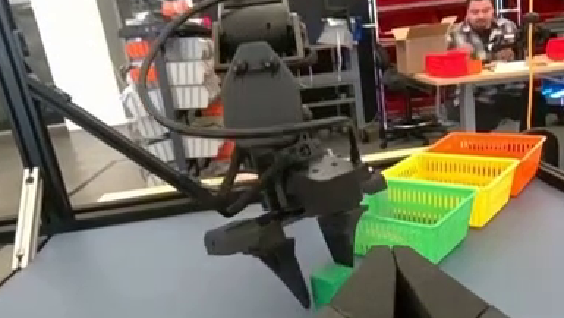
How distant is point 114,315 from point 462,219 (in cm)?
35.1

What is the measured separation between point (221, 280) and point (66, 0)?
15.321 feet

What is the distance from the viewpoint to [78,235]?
70.9 cm

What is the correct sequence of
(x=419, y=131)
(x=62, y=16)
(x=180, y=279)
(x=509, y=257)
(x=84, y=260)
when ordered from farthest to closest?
(x=62, y=16), (x=419, y=131), (x=84, y=260), (x=180, y=279), (x=509, y=257)

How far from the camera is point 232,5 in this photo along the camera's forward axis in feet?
1.366

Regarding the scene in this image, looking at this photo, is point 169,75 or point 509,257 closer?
point 509,257

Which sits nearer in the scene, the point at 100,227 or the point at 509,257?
the point at 509,257

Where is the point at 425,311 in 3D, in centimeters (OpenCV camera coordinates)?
(2.2, 2.4, 7.1)

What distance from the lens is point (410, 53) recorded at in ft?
8.847

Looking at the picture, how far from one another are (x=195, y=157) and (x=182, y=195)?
216.3cm

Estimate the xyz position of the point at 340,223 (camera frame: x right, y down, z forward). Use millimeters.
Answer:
(56, 60, 438)

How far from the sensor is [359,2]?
375.4cm

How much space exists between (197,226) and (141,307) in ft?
0.661

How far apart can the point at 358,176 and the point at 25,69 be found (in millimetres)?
513

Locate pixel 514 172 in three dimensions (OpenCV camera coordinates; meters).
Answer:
(0.280, 0.015, 0.539)

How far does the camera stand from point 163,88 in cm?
267.1

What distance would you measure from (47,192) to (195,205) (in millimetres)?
205

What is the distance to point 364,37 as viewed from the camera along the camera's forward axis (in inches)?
147.05

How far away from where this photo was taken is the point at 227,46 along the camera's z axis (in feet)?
1.308

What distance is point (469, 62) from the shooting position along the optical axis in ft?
7.938

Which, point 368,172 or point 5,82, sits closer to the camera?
point 368,172

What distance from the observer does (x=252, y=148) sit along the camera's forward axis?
1.316 feet

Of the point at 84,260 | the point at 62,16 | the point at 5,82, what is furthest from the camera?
the point at 62,16
